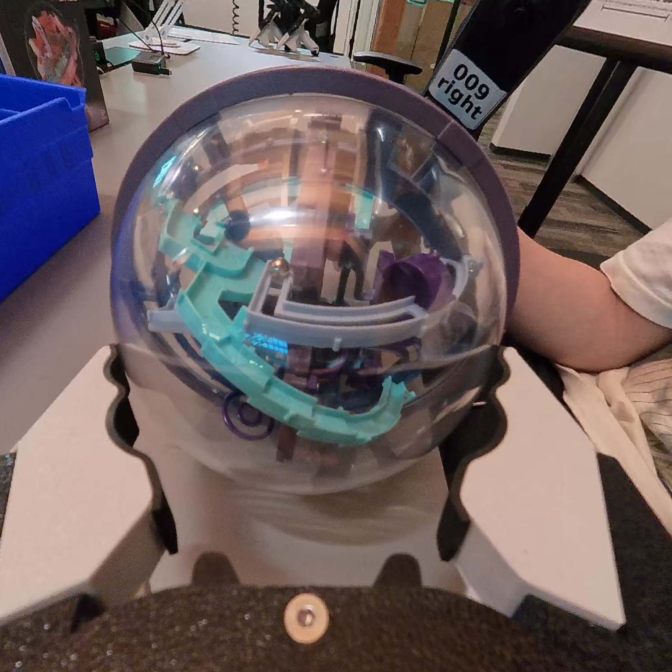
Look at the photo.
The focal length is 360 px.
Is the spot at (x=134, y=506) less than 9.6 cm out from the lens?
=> yes
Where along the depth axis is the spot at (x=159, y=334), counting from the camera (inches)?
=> 4.1 in
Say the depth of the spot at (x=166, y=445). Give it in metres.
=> 0.193 m
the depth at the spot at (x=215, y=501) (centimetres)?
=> 17.6 cm
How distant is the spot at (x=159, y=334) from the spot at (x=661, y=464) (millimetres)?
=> 372 mm
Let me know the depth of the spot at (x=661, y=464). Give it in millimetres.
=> 293 mm
